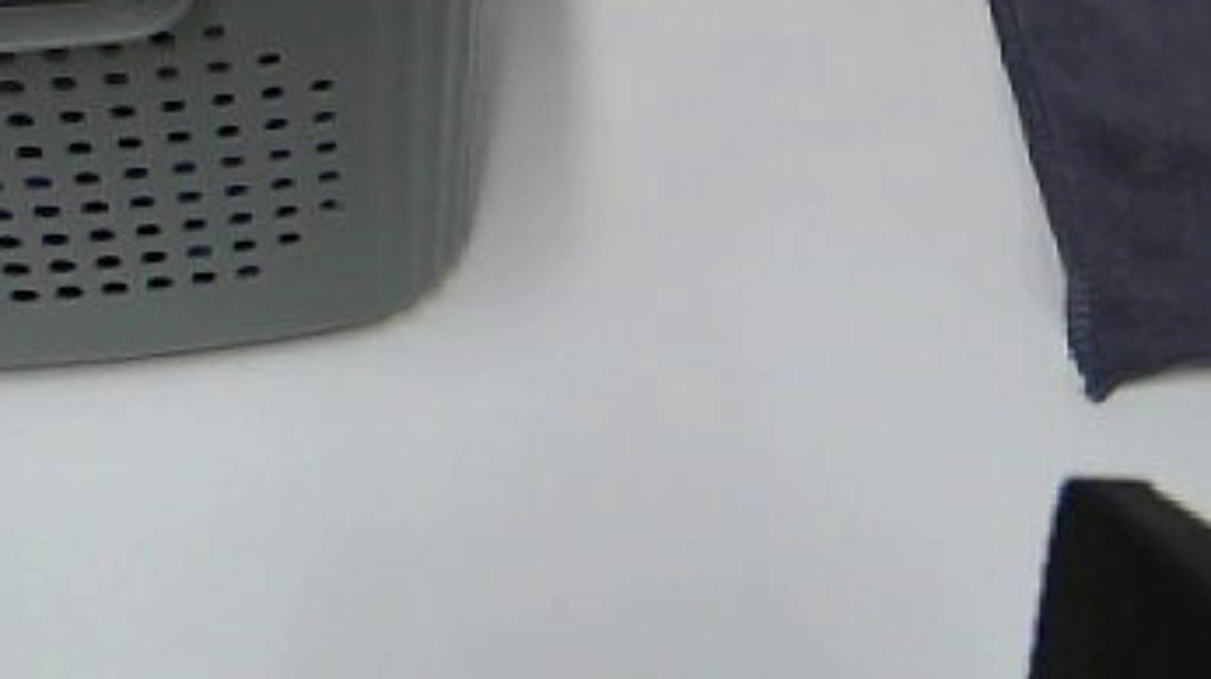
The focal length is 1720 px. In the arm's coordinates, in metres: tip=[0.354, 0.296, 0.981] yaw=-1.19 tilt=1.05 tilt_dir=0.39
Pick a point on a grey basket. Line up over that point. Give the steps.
Grey basket: at (5, 141)
Going straight down, the gripper lands: below the image
Error right in the image ≈ -0.098 m
Error up in the image ≈ 0.176 m
Image right, in the arm's axes = (cos(yaw), sin(yaw)) = (cos(-1.19), sin(-1.19)) = (0.372, -0.928)
Image up, in the arm's axes = (-sin(yaw), cos(yaw)) = (0.928, 0.372)
Move = error right * image right + error up * image up = -0.098 * (0.372, -0.928) + 0.176 * (0.928, 0.372) = (0.127, 0.156) m
New position = tip + move = (0.354, 0.296) + (0.127, 0.156) = (0.481, 0.452) m
Length of the move = sqrt(0.127^2 + 0.156^2) = 0.201 m
Already lined up (within 0.02 m)? 0.201 >= 0.02, so no
